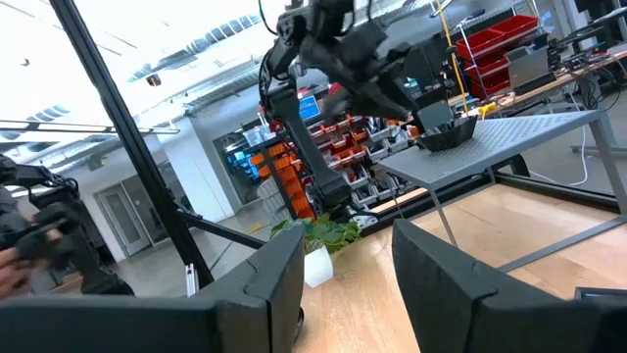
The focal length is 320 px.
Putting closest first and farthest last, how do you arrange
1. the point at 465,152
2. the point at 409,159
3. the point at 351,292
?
the point at 465,152 < the point at 351,292 < the point at 409,159

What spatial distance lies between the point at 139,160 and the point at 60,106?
4.153m

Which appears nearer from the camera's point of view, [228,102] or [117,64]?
[117,64]

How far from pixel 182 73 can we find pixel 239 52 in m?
0.841

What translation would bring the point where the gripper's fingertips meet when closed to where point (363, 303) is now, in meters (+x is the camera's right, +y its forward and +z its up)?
(0.065, 0.383, -0.175)

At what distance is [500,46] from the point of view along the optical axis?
366.5cm

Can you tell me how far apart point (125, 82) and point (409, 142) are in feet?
11.990

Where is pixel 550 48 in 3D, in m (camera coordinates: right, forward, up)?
(1.872, 2.502, 1.039)

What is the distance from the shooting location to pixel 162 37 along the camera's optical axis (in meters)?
3.604

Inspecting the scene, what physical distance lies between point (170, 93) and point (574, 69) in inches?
176.62

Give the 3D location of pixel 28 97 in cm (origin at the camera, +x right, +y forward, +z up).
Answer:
(-307.4, 336.4, 87.1)

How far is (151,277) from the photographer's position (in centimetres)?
393.2

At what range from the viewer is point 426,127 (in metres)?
2.317

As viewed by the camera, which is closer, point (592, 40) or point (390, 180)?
point (390, 180)

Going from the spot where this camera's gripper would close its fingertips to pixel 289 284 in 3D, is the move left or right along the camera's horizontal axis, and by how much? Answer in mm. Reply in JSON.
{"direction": "left", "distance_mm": 17}

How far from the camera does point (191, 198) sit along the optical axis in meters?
4.984

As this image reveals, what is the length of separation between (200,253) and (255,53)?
4354mm

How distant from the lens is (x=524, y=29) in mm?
3641

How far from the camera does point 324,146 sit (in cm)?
245.6

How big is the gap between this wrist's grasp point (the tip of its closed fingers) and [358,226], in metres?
0.636

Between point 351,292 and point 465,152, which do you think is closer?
point 465,152

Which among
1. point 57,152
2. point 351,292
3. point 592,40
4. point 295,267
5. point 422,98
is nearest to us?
point 295,267

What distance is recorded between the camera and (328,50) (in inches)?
18.95

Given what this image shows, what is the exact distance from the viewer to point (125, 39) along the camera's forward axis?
339.3 cm

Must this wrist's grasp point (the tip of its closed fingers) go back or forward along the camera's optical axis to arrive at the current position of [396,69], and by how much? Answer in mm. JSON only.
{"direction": "forward", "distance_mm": 365}

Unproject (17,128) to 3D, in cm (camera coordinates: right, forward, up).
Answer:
(-331.0, 348.1, 55.3)

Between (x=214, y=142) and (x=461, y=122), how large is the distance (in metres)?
4.846
